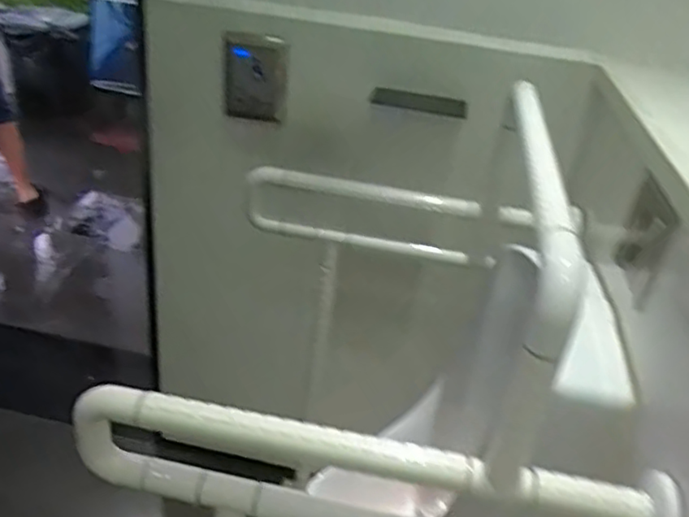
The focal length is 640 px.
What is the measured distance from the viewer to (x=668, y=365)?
743 millimetres

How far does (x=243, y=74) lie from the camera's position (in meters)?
1.18

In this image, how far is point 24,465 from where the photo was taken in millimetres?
1782

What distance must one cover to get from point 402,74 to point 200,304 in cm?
67.8

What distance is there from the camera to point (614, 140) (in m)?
1.12

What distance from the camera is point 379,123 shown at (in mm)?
1297

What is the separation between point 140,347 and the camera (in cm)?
231.4

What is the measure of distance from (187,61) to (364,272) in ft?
2.01

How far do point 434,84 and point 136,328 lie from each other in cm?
155.0

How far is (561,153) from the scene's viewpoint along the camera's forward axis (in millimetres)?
1179

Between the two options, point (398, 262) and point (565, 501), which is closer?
point (565, 501)

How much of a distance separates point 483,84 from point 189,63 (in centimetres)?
64.5

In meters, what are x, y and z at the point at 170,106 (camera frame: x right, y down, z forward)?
(-0.433, -0.378, 1.582)

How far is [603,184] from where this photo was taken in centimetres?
116.8

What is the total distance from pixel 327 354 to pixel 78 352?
127.5 cm

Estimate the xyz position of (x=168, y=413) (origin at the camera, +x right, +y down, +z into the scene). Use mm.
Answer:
(-176, 155, 637)

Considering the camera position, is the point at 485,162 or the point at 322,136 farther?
the point at 322,136

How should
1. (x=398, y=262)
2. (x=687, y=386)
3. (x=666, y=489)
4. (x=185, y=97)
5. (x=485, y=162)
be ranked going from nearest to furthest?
1. (x=666, y=489)
2. (x=687, y=386)
3. (x=485, y=162)
4. (x=398, y=262)
5. (x=185, y=97)

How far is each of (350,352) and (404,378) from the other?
141 mm

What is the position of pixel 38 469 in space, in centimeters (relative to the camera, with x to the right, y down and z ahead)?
(-85.9, 59.1, 178.2)

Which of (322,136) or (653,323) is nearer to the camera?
(653,323)

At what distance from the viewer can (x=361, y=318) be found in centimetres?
131.6

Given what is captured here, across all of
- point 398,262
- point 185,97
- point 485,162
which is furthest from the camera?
point 185,97
